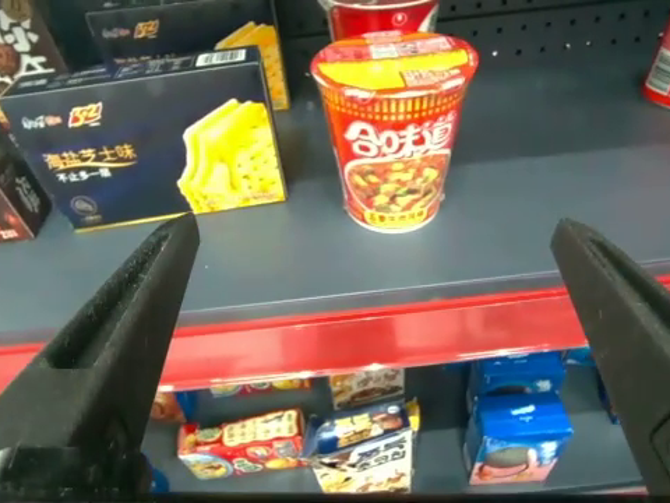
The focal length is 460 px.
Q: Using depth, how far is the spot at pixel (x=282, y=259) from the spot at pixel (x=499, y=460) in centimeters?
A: 39.9
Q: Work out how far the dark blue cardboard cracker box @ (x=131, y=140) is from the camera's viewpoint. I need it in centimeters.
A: 29.8
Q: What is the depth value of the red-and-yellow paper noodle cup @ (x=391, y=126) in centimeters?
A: 24.7
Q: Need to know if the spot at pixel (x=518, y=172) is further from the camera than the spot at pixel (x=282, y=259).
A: yes
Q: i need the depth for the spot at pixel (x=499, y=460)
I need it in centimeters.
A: 52.8
